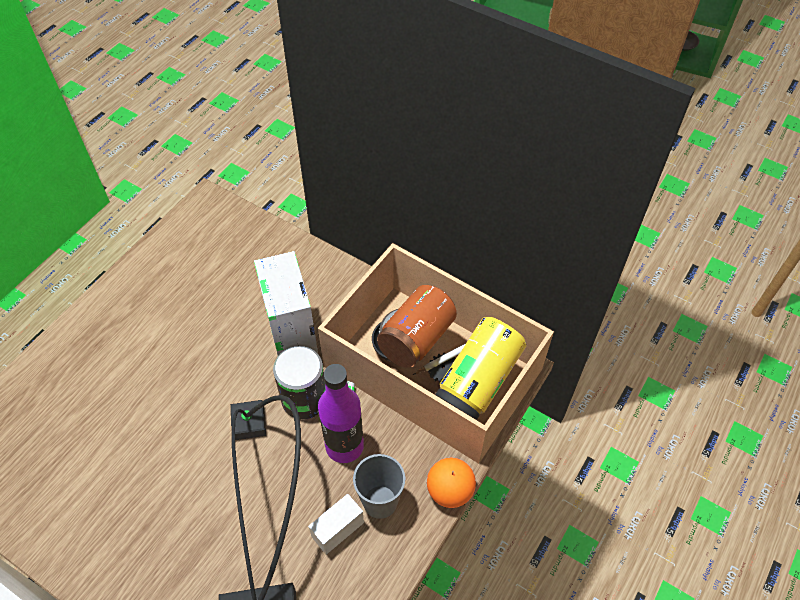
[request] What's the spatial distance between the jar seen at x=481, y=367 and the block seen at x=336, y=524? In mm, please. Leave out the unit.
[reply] 303
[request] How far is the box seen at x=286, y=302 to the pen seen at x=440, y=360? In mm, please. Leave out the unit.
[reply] 258
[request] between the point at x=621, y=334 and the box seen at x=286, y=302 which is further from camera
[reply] point at x=621, y=334
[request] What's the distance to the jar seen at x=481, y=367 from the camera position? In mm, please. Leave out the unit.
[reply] 1164
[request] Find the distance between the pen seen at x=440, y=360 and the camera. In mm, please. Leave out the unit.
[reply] 1255
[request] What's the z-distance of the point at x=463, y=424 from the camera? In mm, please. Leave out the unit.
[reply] 1162
